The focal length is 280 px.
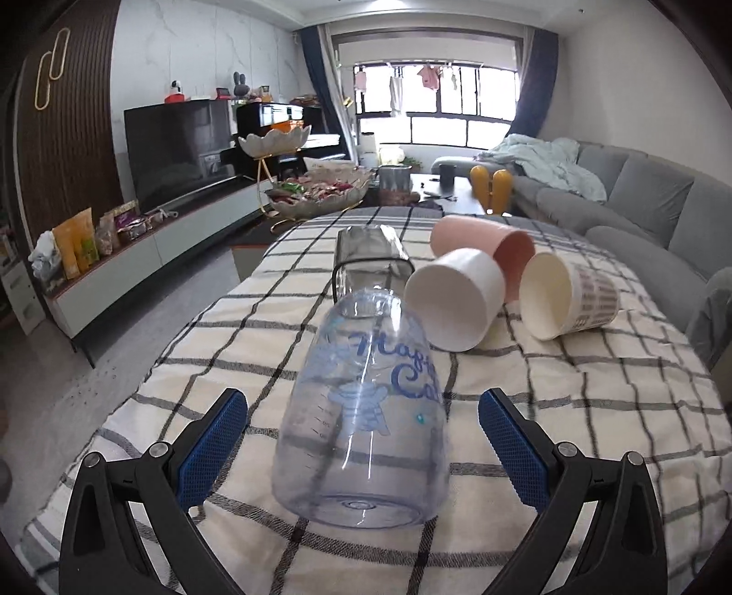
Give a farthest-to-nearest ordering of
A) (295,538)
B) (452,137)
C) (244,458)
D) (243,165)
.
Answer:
(452,137), (243,165), (244,458), (295,538)

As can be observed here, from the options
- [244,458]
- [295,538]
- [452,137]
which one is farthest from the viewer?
[452,137]

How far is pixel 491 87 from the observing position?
305.8cm

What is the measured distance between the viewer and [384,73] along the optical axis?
316.6 centimetres

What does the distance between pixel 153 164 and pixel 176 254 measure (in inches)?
25.71

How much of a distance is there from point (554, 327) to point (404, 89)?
4810mm

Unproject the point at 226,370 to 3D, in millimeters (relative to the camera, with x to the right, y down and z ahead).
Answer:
(-106, 46, 196)

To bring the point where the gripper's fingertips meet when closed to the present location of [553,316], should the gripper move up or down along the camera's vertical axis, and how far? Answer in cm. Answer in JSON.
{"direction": "up", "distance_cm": 3.0}

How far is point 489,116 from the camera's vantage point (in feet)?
11.217

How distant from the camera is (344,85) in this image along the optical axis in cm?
323.4

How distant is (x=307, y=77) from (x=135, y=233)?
10.282 feet

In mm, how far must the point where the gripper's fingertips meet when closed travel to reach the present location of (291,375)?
81

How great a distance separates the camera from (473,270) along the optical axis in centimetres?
18.0

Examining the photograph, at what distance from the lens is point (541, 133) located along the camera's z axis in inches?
89.45

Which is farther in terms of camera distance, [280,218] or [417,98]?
[417,98]

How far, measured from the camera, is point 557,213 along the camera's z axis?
1126 millimetres

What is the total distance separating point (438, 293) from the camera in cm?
19.0

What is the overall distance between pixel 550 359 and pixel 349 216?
0.411 m

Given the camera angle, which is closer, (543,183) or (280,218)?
(280,218)

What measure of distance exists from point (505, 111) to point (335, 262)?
4.994 m

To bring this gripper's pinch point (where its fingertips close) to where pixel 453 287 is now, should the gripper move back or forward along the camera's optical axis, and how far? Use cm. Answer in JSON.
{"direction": "forward", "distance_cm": 4.9}

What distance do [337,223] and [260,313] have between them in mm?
263

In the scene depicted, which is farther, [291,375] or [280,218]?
[280,218]

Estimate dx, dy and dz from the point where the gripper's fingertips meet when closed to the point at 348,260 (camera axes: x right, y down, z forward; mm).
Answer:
(-11, -74, 84)

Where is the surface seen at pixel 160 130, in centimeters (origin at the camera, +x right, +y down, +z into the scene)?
(-128.5, -114.7, 115.2)

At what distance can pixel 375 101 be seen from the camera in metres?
3.608

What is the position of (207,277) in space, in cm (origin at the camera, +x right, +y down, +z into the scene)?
(-91.5, -19.9, 147.1)
